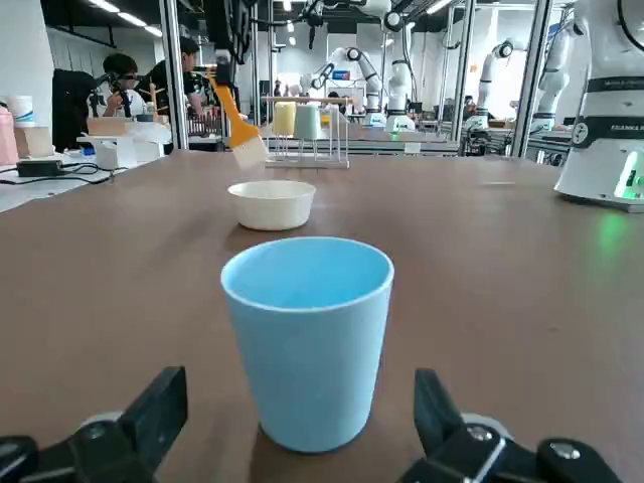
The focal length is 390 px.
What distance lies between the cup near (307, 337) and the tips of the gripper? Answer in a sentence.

The gap is 1.5 centimeters.

